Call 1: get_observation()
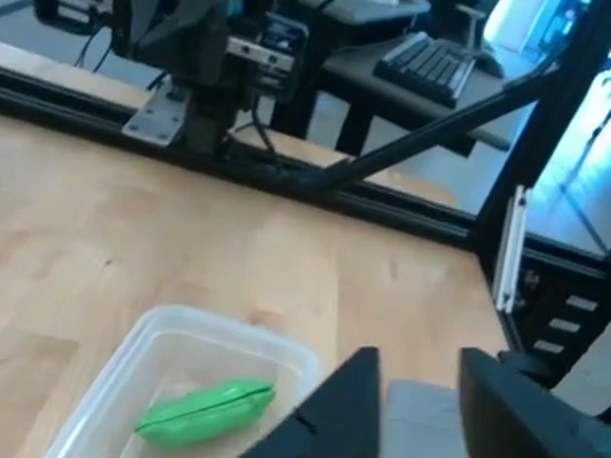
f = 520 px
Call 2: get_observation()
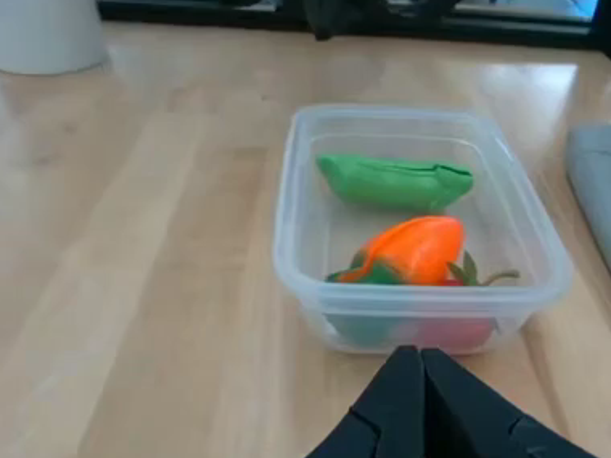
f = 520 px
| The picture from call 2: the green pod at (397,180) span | 8.6cm |
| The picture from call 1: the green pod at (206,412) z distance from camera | 32.2cm |
